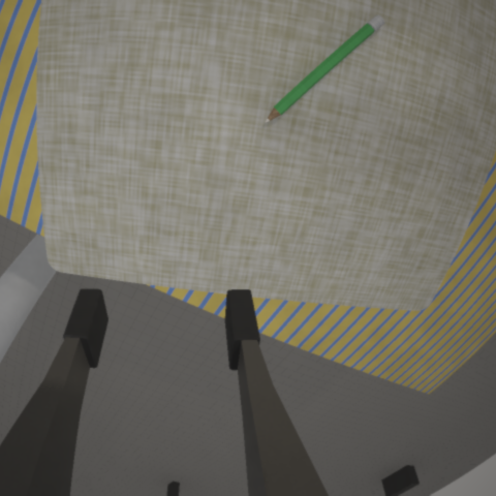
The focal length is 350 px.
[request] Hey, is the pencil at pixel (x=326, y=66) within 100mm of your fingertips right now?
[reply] No.
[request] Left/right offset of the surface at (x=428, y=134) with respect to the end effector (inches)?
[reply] Right: 9.4in.
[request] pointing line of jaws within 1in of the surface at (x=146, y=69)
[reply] No.
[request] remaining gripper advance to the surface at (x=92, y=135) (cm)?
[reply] 22.5cm.
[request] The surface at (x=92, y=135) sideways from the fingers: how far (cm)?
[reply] Left: 8.6cm.
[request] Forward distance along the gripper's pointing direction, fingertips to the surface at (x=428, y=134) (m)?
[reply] 0.207m.
